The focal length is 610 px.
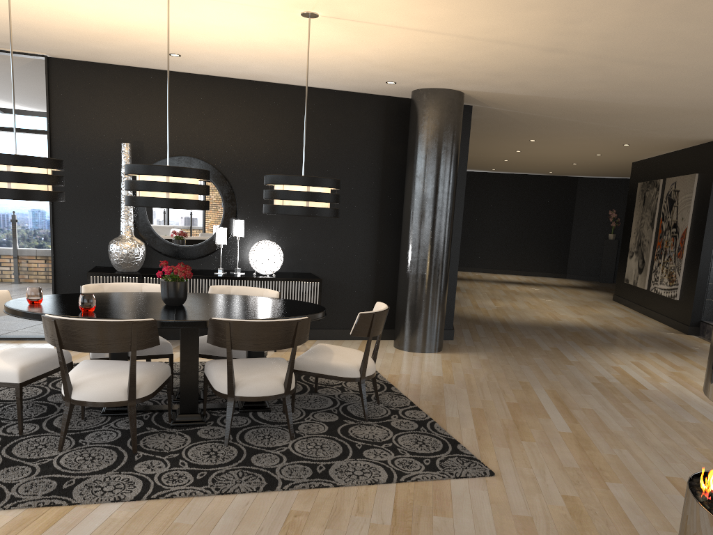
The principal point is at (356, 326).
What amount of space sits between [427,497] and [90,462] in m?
1.86

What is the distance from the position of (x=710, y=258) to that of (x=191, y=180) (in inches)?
302

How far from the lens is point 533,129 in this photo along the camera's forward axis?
8.60 metres

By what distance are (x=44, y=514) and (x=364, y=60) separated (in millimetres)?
4220

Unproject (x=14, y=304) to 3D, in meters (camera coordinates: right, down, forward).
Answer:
(-2.14, -0.14, 3.85)

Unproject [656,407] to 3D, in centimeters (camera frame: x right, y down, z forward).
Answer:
(252, 68, 516)

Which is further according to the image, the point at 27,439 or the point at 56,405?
the point at 56,405

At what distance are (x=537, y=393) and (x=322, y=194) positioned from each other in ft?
8.73

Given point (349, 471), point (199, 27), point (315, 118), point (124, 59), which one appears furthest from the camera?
point (315, 118)

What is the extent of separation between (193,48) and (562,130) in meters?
5.39

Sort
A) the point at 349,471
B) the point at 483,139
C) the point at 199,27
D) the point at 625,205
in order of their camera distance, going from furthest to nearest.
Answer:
the point at 625,205 → the point at 483,139 → the point at 199,27 → the point at 349,471

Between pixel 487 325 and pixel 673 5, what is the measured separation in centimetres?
544

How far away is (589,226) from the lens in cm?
1650

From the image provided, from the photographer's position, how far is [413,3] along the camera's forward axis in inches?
148

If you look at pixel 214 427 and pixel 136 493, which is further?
pixel 214 427

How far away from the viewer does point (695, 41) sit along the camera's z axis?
4174 mm

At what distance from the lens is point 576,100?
6.40m

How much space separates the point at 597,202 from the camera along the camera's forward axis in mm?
16331

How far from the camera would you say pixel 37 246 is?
609cm

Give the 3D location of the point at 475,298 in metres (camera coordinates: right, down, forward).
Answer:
(2.23, -0.52, 11.54)

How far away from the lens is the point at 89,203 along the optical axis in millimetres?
6145

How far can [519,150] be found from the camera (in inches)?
443

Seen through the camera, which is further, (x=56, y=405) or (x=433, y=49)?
(x=433, y=49)
